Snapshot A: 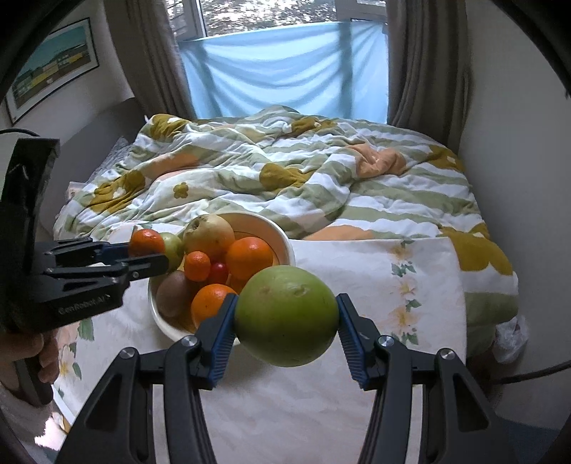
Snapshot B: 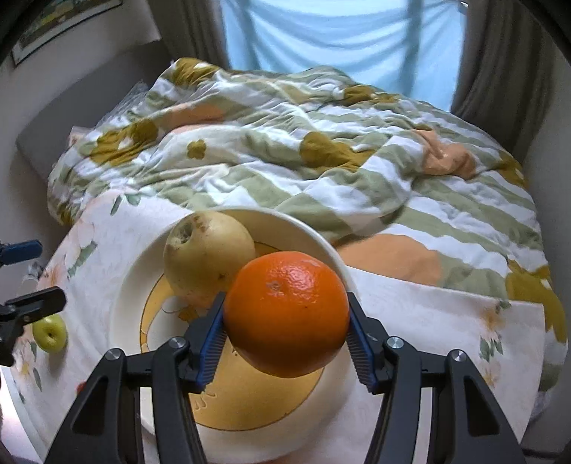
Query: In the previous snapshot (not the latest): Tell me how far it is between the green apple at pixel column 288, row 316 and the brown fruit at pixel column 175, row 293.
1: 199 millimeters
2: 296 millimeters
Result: 1
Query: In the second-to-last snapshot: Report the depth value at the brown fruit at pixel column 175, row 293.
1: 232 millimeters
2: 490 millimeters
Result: 1
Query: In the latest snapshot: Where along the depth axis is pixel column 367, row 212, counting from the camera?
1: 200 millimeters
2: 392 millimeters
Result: 2
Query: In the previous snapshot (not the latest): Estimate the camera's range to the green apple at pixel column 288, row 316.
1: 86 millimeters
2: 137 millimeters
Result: 1
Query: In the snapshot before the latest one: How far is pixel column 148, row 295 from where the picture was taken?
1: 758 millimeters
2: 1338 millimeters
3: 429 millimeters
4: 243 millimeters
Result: 4
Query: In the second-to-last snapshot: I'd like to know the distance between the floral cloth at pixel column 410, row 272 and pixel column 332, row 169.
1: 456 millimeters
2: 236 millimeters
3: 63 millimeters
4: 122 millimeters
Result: 1
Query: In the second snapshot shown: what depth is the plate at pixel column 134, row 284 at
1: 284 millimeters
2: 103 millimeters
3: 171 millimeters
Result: 3
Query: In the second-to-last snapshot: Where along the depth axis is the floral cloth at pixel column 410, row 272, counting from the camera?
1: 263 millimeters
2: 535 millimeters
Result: 1
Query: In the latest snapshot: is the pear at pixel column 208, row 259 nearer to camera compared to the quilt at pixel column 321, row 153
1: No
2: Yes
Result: 2
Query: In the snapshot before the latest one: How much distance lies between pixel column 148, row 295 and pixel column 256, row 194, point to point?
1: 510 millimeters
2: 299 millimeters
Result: 1
